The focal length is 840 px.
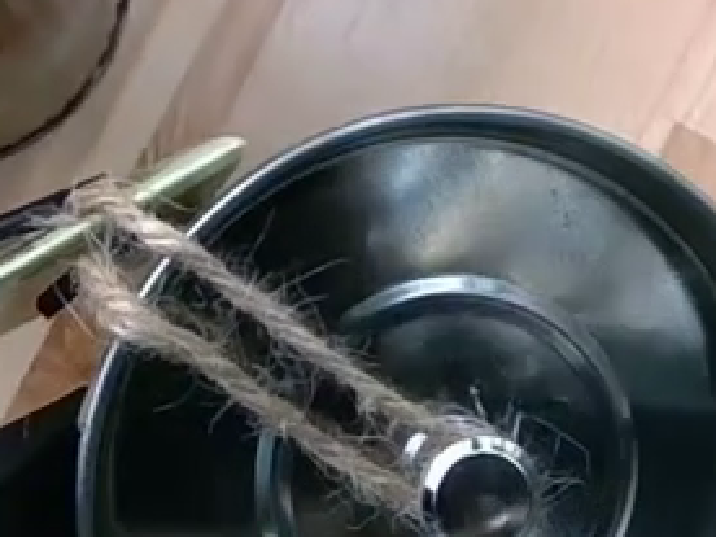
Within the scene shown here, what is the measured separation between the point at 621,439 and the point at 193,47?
0.11m

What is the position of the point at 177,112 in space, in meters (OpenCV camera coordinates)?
(-0.035, -0.030, 0.161)

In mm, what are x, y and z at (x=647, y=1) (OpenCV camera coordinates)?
(60, -55, 176)

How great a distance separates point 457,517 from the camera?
0.290 ft

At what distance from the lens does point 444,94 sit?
16.9 centimetres

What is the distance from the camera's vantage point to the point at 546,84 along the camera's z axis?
0.567 feet

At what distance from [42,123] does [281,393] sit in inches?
3.26

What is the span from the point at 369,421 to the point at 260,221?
0.03 meters

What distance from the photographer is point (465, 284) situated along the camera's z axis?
0.10m

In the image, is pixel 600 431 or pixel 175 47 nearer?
pixel 600 431

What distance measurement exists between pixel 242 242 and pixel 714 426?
56 millimetres

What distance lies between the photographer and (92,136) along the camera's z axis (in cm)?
15.9

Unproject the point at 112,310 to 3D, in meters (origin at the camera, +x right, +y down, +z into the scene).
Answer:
(-0.024, 0.004, 0.083)

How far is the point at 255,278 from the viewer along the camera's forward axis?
0.09 metres

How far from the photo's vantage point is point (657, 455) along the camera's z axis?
3.78 inches

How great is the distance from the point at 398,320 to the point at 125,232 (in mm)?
32

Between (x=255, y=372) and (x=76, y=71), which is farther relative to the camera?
(x=76, y=71)

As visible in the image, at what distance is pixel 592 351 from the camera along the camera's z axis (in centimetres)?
9.6

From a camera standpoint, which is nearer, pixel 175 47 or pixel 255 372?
pixel 255 372

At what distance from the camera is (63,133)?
0.517 ft
